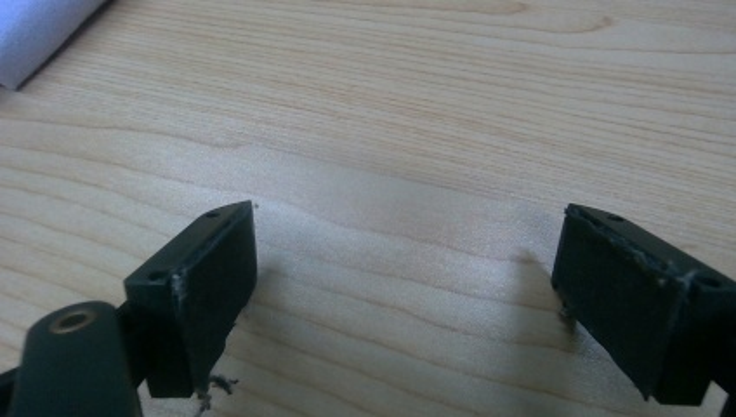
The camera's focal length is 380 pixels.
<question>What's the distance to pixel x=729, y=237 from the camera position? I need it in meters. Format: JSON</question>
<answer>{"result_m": 0.107}</answer>
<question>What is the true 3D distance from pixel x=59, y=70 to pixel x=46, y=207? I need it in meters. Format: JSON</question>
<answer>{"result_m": 0.061}</answer>
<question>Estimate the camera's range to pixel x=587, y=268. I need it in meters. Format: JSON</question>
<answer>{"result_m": 0.077}</answer>
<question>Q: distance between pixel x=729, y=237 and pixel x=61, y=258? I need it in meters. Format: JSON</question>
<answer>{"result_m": 0.189}</answer>
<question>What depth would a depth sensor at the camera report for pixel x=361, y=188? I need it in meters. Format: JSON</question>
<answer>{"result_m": 0.115}</answer>
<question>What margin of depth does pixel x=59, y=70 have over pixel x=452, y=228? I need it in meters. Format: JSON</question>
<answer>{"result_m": 0.031}</answer>
